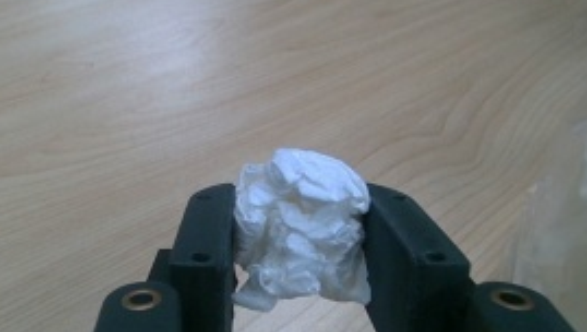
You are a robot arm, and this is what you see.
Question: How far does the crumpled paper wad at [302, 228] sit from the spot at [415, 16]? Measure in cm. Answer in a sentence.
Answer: The estimated distance from the crumpled paper wad at [302, 228] to the spot at [415, 16] is 33.0 centimeters.

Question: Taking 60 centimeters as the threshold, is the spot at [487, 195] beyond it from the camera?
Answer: no

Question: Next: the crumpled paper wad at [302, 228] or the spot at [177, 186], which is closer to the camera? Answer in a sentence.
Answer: When the crumpled paper wad at [302, 228] and the spot at [177, 186] are compared by distance to the camera, the closer is the crumpled paper wad at [302, 228].

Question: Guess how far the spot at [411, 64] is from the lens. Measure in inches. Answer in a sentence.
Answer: The z-distance from the camera to the spot at [411, 64] is 13.2 inches.

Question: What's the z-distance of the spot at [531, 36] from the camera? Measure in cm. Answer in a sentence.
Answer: The spot at [531, 36] has a depth from the camera of 39.6 centimeters.

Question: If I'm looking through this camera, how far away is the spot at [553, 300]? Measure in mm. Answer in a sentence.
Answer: Looking through the camera, the spot at [553, 300] is about 183 millimeters away.

